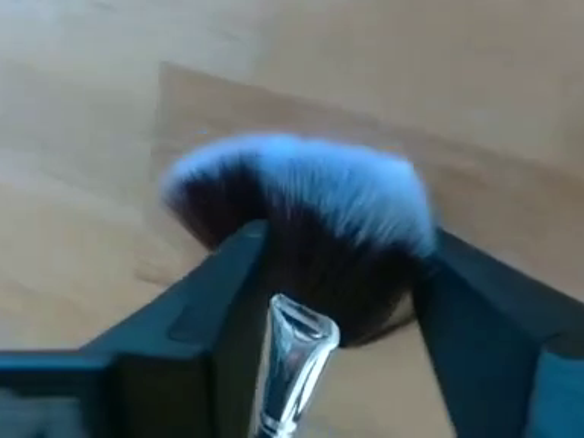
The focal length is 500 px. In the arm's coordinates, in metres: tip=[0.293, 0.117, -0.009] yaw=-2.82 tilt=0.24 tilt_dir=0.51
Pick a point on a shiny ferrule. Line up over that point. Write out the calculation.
Shiny ferrule: pixel (297, 339)
Spot straight below the gripper: (348, 245)
Error right in the picture ≈ -0.010 m
Error up in the picture ≈ -0.020 m
Picture right, in the arm's axes = (cos(yaw), sin(yaw)) = (cos(-2.82), sin(-2.82)) = (-0.949, -0.316)
Picture up, in the arm's axes = (-sin(yaw), cos(yaw)) = (0.316, -0.949)
Move = error right × picture right + error up × picture up = -0.010 × (-0.949, -0.316) + (-0.020) × (0.316, -0.949) = (0.003, 0.022) m
Target = tip + move = (0.293, 0.117) + (0.003, 0.022) = (0.296, 0.139) m
Distance to move = √(0.003² + 0.022²) = 0.022 m
Already lined up (within 0.02 m)? 0.022 ≥ 0.02, so no
